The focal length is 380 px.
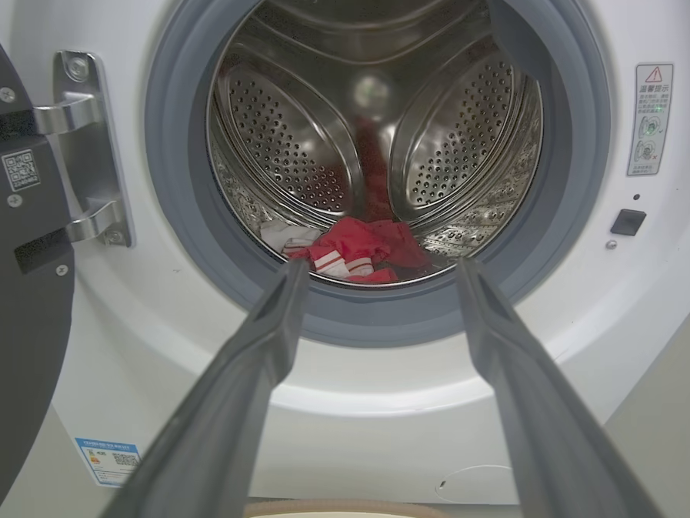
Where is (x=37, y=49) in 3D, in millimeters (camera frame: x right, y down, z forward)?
(-191, -130, 245)

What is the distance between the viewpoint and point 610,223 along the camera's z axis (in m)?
0.295

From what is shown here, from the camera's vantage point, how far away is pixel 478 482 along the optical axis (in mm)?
497

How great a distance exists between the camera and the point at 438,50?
0.570 metres

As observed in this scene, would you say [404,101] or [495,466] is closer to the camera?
[495,466]

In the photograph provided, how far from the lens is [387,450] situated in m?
0.455

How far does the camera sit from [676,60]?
22.3cm

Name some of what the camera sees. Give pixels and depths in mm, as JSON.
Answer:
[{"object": "steel drum", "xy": [372, 91], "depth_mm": 610}, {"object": "machine", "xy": [377, 325], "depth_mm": 375}]

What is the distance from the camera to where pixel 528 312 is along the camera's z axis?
35.4 cm

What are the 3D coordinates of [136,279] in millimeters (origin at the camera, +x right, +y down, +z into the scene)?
(-181, 17, 353)

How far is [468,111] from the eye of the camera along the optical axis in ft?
2.082

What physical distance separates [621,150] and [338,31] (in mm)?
447

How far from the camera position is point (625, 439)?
2.155 feet

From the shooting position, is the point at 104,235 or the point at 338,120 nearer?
the point at 104,235

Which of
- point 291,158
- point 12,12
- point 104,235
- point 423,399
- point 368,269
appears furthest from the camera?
point 291,158

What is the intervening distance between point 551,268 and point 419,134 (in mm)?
405

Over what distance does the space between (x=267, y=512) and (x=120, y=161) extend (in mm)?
369

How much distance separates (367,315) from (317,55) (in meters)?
0.418
